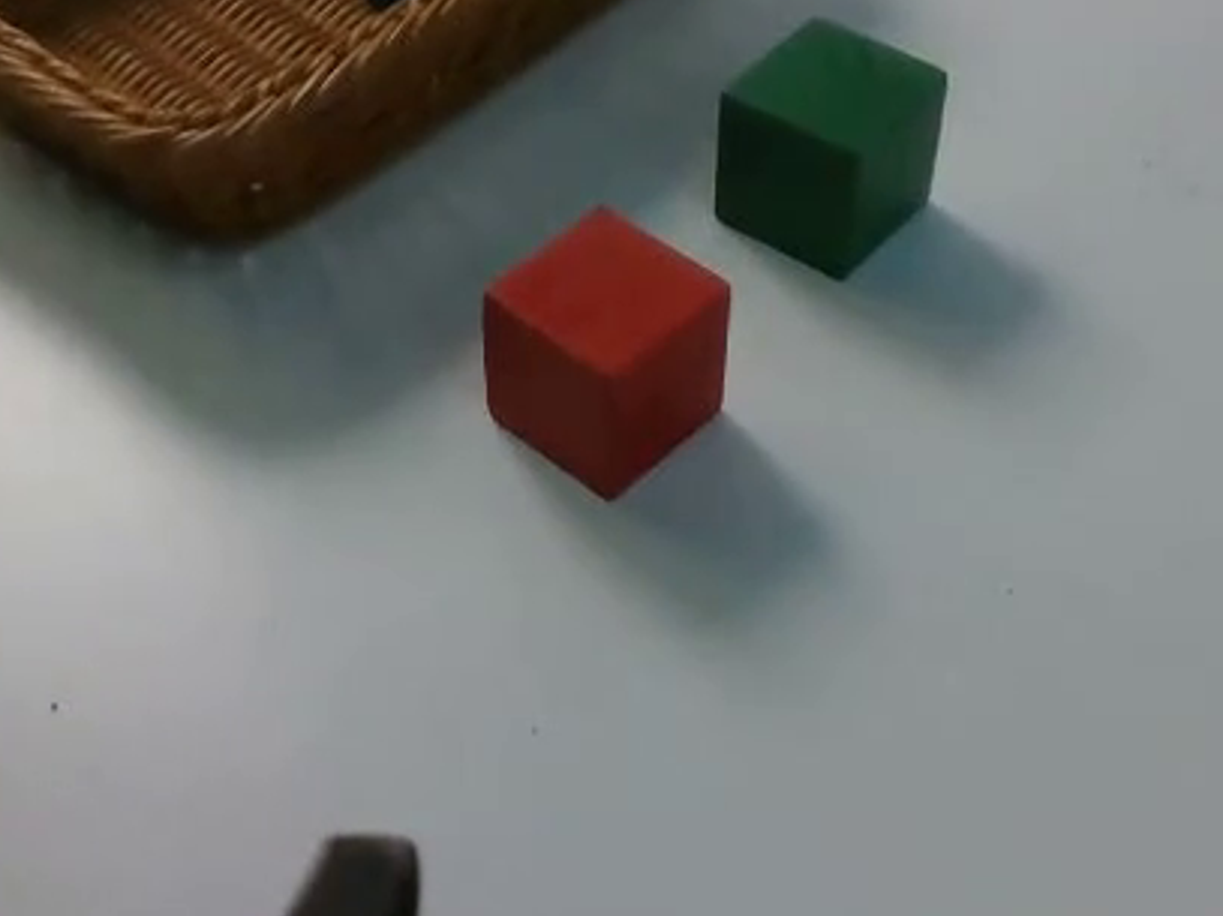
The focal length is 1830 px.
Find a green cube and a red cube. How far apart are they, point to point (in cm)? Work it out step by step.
Green cube: pixel (827, 127), depth ≈ 53.6 cm
Red cube: pixel (608, 328), depth ≈ 48.5 cm
Gap across the image ≈ 9.2 cm
Depth gap = 53.6 − 48.5 = 5.1 cm
Straight-line distance = √(gap across the image² + depth gap²) = √(9.2² + 5.1²) = 10.5 cm
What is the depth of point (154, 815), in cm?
45.0
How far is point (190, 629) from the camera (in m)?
0.487
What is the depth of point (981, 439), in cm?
52.0
